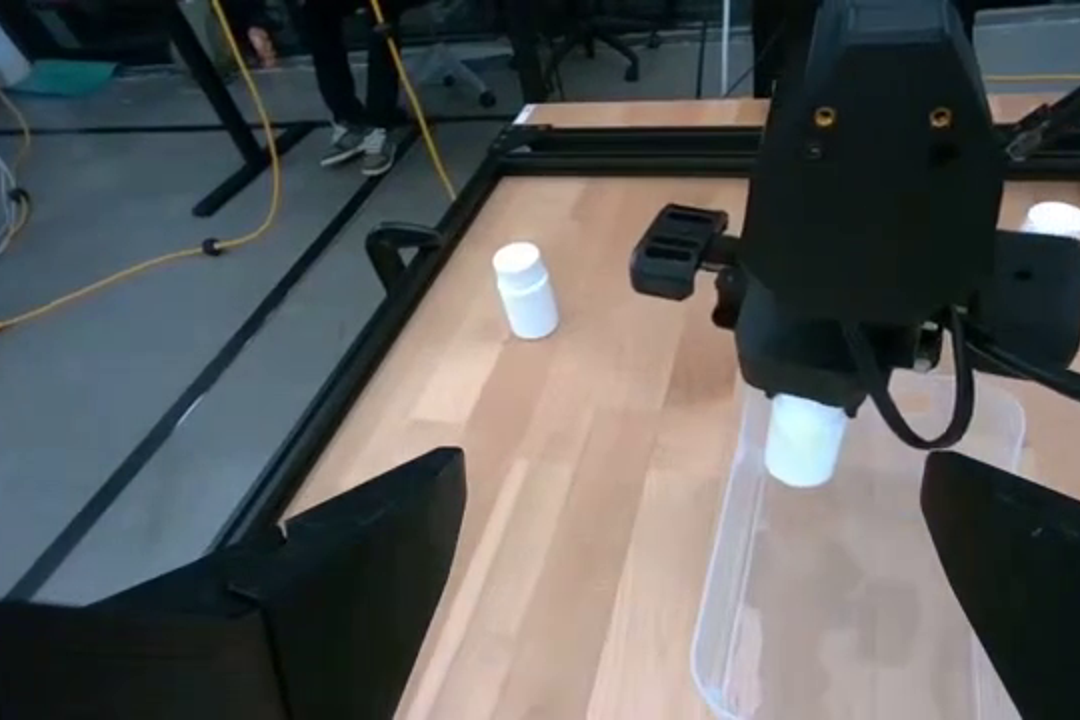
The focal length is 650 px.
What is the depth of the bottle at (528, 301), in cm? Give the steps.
True span ≈ 7.9 cm
Edge pixels: (512, 243), (538, 337)
Apparent span = √((538 − 512)² + (337 − 243)²) = 98 px
Depth = focal length × true span / apparent span = 650 × 7.9 / 98 = 52.4 cm
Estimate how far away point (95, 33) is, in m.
4.169
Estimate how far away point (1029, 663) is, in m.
0.081
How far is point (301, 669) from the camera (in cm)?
6.5
